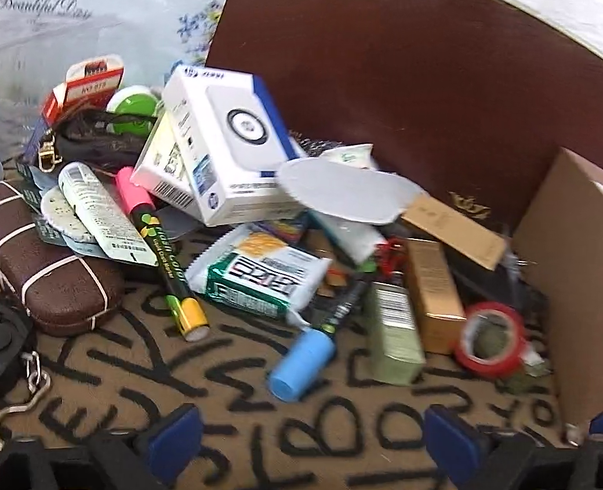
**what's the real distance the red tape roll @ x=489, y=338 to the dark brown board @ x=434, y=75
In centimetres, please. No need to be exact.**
25

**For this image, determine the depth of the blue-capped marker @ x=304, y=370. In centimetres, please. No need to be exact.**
21

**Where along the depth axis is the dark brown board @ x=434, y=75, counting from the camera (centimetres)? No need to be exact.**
38

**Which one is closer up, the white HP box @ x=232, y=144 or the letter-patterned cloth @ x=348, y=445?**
letter-patterned cloth

